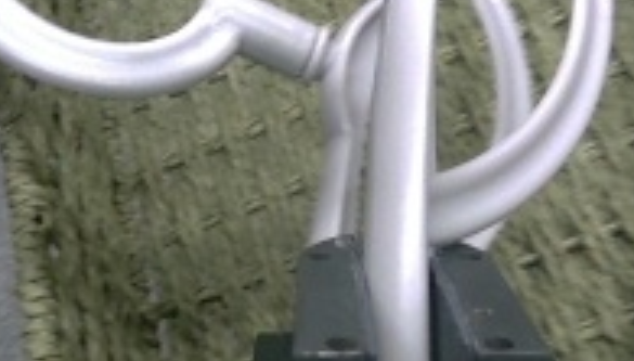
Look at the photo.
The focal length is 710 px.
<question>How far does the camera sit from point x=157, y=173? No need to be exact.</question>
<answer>22 cm.</answer>
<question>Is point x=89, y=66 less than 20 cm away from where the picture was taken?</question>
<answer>Yes.</answer>
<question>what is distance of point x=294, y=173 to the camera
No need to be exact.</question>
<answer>21 cm.</answer>
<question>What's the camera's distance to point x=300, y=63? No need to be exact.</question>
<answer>15 cm.</answer>
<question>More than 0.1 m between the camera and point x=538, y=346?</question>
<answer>No.</answer>
